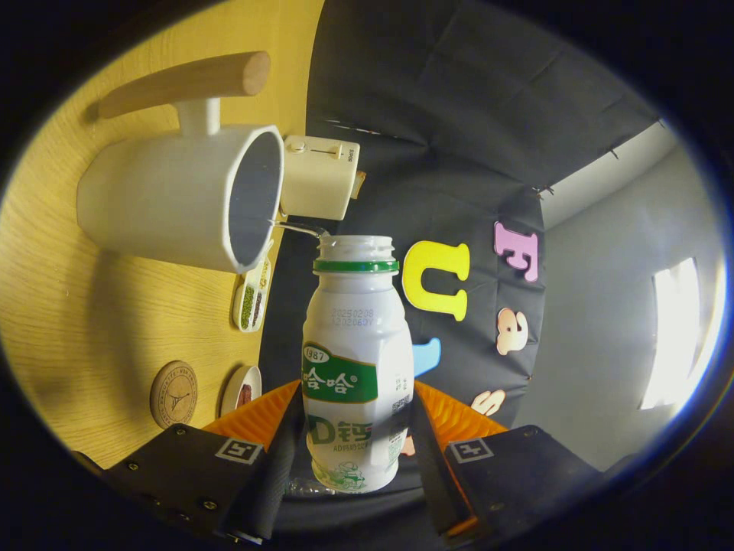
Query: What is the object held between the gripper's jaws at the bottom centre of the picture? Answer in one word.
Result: Bottle
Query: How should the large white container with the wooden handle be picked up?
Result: Grip it firmly by the wooden handle and keep it level in case there is something inside.
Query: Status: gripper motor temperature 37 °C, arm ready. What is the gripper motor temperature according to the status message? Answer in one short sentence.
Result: The gripper motor temperature is 37 °C.
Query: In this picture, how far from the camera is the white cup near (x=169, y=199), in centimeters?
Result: I'd say 8 cm.
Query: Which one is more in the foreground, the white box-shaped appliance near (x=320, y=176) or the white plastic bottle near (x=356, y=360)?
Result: The white plastic bottle is closer to the camera.
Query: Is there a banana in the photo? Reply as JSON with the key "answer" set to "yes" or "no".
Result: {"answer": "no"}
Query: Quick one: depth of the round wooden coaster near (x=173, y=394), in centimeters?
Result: I'd say 18 cm.
